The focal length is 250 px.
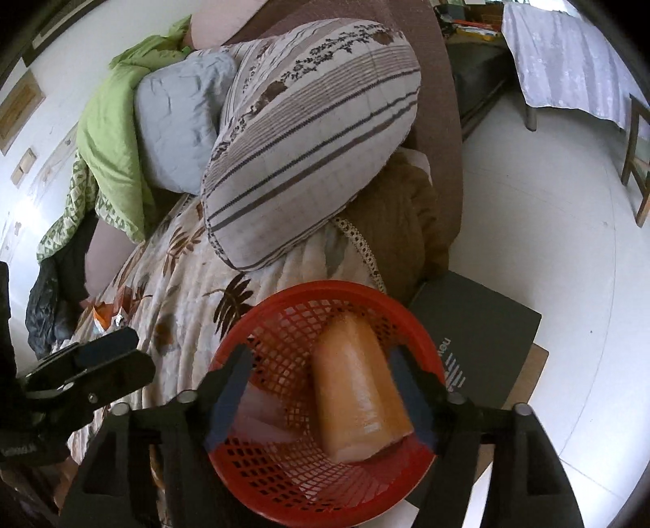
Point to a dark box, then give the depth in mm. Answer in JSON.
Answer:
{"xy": [479, 345], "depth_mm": 284}

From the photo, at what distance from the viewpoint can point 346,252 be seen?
27.5cm

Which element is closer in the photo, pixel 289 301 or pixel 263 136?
pixel 263 136

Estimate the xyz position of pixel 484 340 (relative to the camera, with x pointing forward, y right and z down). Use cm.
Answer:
(28.4, 22.6, 8.4)

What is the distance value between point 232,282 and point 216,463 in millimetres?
206

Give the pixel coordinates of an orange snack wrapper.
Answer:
(104, 315)

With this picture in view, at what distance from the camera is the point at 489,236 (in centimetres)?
66.1

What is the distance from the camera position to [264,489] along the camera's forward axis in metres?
0.15

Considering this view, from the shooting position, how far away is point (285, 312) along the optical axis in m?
0.24

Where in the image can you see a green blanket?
(114, 134)

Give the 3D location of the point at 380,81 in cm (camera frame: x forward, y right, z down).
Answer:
(15.6, 5.0, -16.8)

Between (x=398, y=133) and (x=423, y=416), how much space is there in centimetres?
24.3

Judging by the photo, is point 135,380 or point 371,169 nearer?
point 135,380

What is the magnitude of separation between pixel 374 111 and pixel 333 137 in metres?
0.04

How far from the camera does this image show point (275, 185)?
19.8cm

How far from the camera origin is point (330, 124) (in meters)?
0.17

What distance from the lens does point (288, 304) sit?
0.23 meters

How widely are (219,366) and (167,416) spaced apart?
0.530 ft

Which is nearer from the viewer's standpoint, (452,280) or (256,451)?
(256,451)

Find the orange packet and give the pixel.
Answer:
[358, 398]

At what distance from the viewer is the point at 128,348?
14.3 cm
